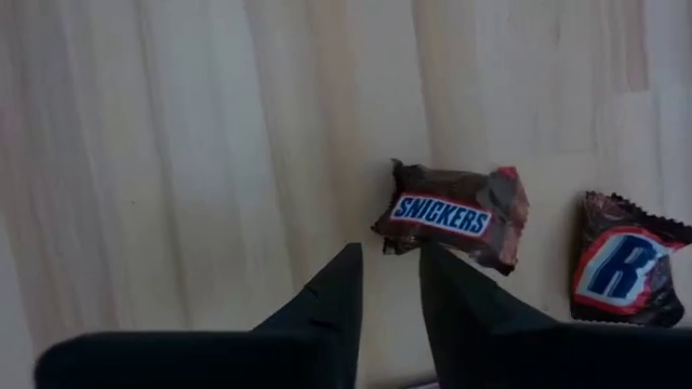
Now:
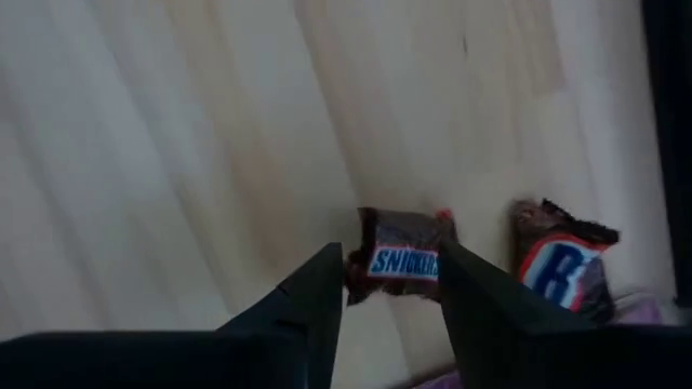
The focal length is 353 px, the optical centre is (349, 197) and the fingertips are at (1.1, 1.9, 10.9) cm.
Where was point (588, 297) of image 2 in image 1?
[656, 294]
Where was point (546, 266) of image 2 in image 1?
[614, 256]
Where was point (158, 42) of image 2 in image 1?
out of view
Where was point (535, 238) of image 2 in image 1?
[602, 228]
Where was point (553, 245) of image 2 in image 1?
[622, 236]
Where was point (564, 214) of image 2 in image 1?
[636, 209]
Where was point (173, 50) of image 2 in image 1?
out of view
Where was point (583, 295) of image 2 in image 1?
[650, 290]
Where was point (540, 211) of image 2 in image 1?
[608, 203]
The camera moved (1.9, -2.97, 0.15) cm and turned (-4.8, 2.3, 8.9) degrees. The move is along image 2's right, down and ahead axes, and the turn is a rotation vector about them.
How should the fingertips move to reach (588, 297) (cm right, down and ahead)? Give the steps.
Match in image 1: (656, 294)
Lens distortion: small
With the camera's turn undone = (656, 294) rotated by (4.8, -2.3, -8.9) degrees = (637, 215)
Disparity in y = 215 - 297 = -82 px
Pixels from centre = 215 - 197 = 18 px
Depth = (focal length × move down - pixels from centre × move ahead) / disparity = (353 × (-2.97) - 18 × 0.15) / (-82) = (-1048.41 - 2.7) / (-82) = -1051.11 / (-82) = 12.8 cm
Right of the camera ≈ 8.8 cm
Down from the camera ≈ 3.7 cm
Offset = (right, down, depth) - fingertips = (8.8, 3.7, 12.8) - (1.1, 1.9, 10.9) = (7.7, 1.8, 1.9) cm
Between the fingers? no
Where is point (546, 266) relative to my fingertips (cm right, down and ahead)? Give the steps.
Match in image 1: (614, 256)
Lens distortion: small
With the camera's turn undone = (614, 256) rotated by (4.8, -2.3, -8.9) degrees = (595, 186)
Disparity in y = 186 - 266 = -80 px
Pixels from centre = 186 - 197 = -11 px
Depth = (focal length × move down - pixels from centre × move ahead) / disparity = (353 × (-2.97) - (-11) × 0.15) / (-80) = (-1048.41 - (-1.65)) / (-80) = -1046.76 / (-80) = 13.1 cm
Right of the camera = (x - centre x) × depth / focal length = (546 - 349) × 13.1 / 353 = 7.3 cm
Down from the camera = (y - centre y) × depth / focal length = (266 - 197) × 13.1 / 353 = 2.6 cm
Offset = (right, down, depth) - fingertips = (7.3, 2.6, 13.1) - (1.1, 1.9, 10.9) = (6.2, 0.7, 2.2) cm
Between the fingers? no
